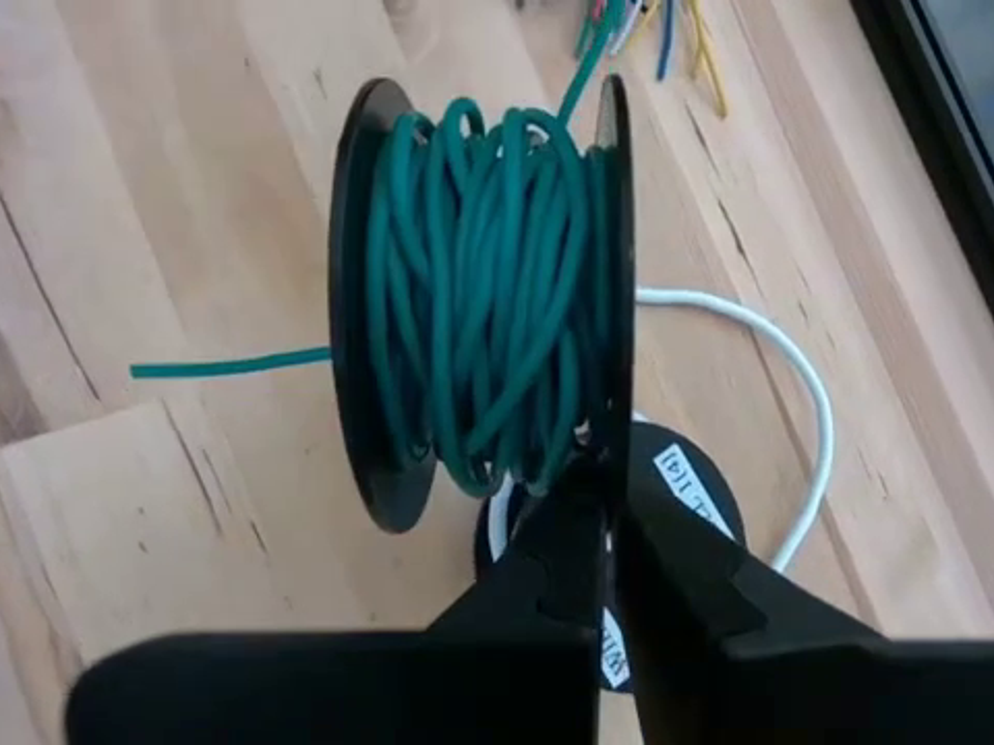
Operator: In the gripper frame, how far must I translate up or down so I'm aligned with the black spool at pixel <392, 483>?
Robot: Up 0.7 centimetres.
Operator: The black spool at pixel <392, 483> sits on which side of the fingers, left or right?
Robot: Left.
